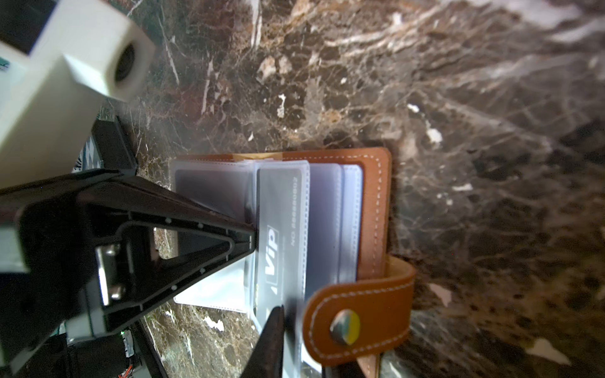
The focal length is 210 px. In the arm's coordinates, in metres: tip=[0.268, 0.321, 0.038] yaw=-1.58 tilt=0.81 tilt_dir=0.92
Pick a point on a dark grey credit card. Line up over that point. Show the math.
Dark grey credit card: pixel (278, 209)
Going straight down, the gripper lands at: (325, 297)
Offset right in the picture ≈ -0.016 m
Offset up in the picture ≈ 0.043 m
Picture right, in the arm's axes = (cos(yaw), sin(yaw)) = (cos(-1.58), sin(-1.58)) = (-0.009, -1.000)
Picture up, in the arm's axes = (-sin(yaw), cos(yaw)) = (1.000, -0.009)
Move = offset right × picture right + offset up × picture up = -0.016 × (-0.009, -1.000) + 0.043 × (1.000, -0.009) = (0.043, 0.016) m
Target = tip + move = (0.268, 0.321) + (0.043, 0.016) = (0.311, 0.337) m
Distance to move = √(0.043² + 0.016²) = 0.046 m
Lined up to begin with (within 0.02 m)? 0.046 ≥ 0.02, so no
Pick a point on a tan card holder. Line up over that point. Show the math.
Tan card holder: pixel (372, 202)
Going straight down, the gripper lands at: (325, 297)
Offset right in the picture ≈ 0.029 m
Offset up in the picture ≈ 0.047 m
Picture right, in the arm's axes = (cos(yaw), sin(yaw)) = (cos(-1.58), sin(-1.58)) = (-0.009, -1.000)
Picture up, in the arm's axes = (-sin(yaw), cos(yaw)) = (1.000, -0.009)
Move = offset right × picture right + offset up × picture up = 0.029 × (-0.009, -1.000) + 0.047 × (1.000, -0.009) = (0.047, -0.029) m
Target = tip + move = (0.268, 0.321) + (0.047, -0.029) = (0.315, 0.292) m
Distance to move = √(0.047² + (-0.029)²) = 0.055 m
Lined up to begin with (within 0.02 m)? 0.055 ≥ 0.02, so no
